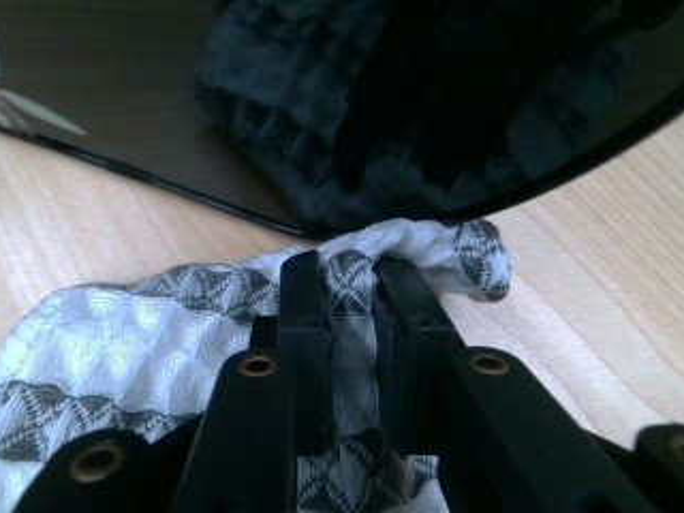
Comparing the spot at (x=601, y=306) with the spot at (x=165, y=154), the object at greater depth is the spot at (x=601, y=306).
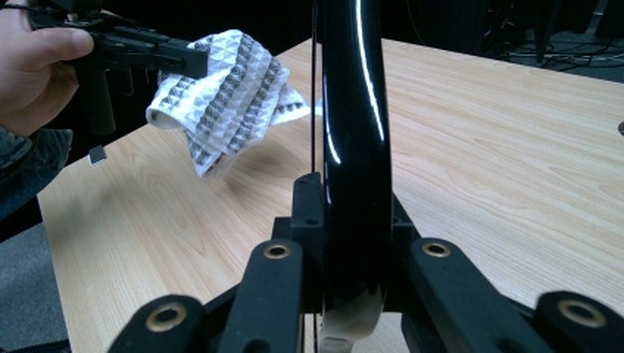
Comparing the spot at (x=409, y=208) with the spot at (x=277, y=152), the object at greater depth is the spot at (x=277, y=152).
